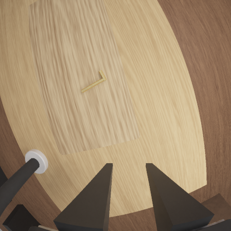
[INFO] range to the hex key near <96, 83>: 35cm.
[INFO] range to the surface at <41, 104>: 38cm.
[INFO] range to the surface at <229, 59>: 108cm.
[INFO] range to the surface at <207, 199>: 144cm.
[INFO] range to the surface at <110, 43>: 34cm.
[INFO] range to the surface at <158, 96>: 36cm.
